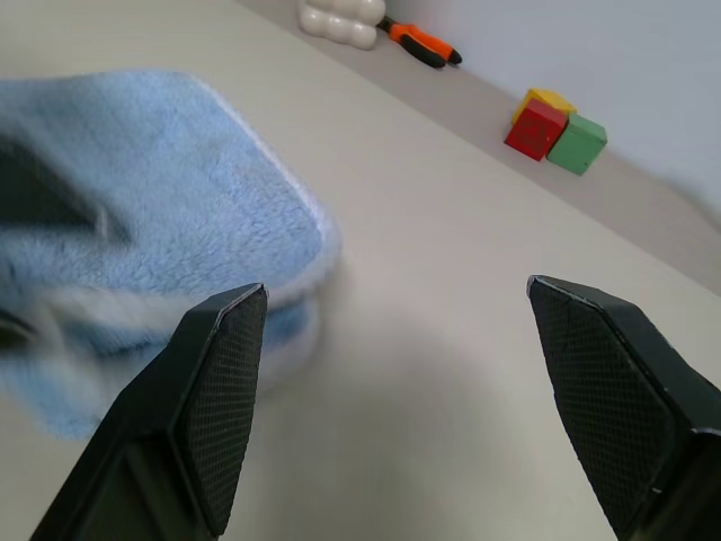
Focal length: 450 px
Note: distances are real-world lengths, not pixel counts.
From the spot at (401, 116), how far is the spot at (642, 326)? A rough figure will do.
36 cm.
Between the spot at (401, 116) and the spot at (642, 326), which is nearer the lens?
The spot at (642, 326).
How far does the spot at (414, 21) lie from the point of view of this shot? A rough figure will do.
55 cm.
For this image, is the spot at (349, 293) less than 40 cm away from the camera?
Yep.
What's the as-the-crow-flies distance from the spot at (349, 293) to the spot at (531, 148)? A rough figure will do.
32 cm.
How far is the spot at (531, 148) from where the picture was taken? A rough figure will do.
43 cm.
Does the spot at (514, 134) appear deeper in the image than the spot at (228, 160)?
Yep.
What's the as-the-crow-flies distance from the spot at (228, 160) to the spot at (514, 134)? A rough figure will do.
32 cm.
